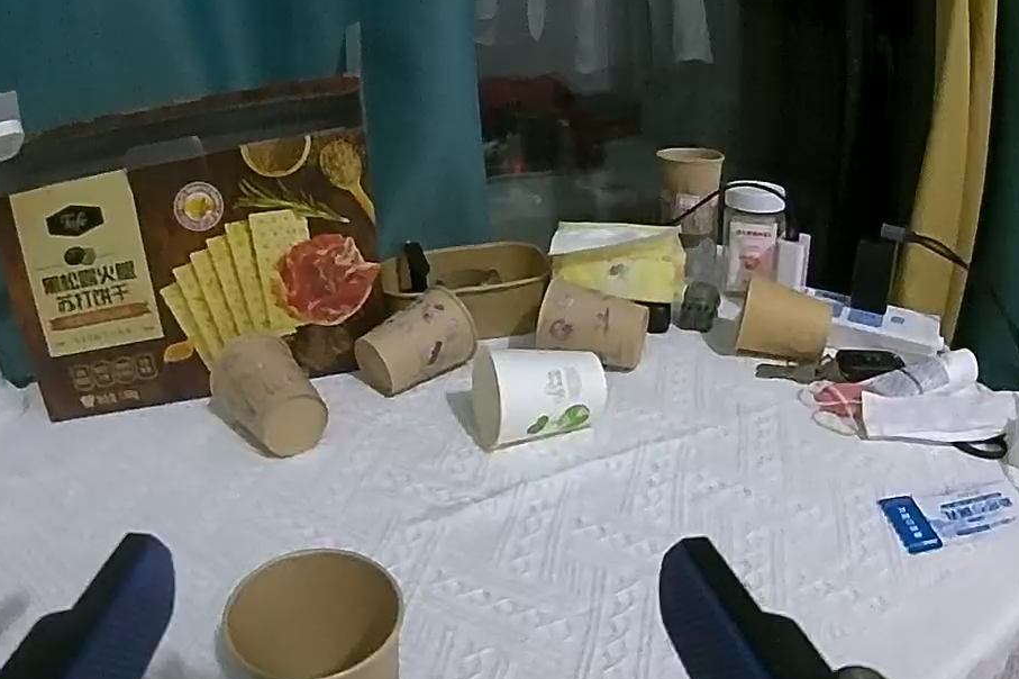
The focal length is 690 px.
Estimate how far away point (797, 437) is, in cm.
44.7
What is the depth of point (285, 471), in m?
0.49
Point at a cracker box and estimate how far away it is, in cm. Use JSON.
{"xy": [162, 234], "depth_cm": 53.5}
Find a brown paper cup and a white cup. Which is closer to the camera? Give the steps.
Brown paper cup: pixel (311, 625), depth ~ 29.2 cm
White cup: pixel (524, 391), depth ~ 45.9 cm
Comparison: 29.2 < 45.9
Answer: brown paper cup
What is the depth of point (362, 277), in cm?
59.0
